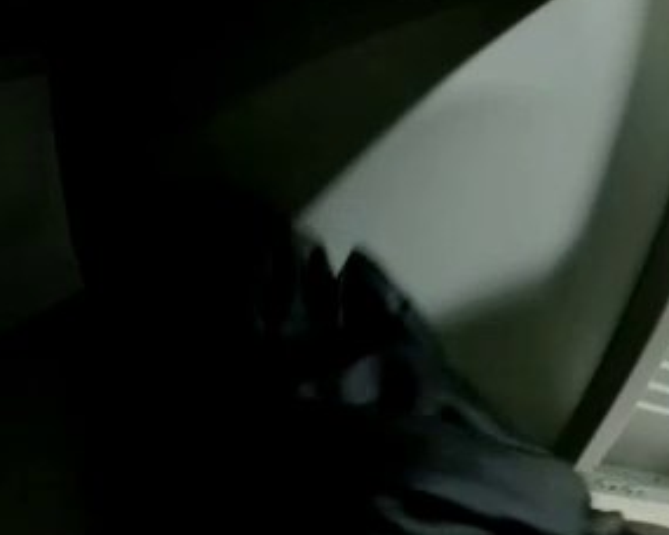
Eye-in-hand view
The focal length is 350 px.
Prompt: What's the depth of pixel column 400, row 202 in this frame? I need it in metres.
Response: around 0.148 metres

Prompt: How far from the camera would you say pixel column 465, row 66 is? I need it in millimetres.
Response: around 118 millimetres

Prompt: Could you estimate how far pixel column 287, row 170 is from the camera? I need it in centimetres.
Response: around 16.8 centimetres

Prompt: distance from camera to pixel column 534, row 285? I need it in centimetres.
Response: around 12.9 centimetres

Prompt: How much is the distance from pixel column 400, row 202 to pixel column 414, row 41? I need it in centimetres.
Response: around 6.2 centimetres

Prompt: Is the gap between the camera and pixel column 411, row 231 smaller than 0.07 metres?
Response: no

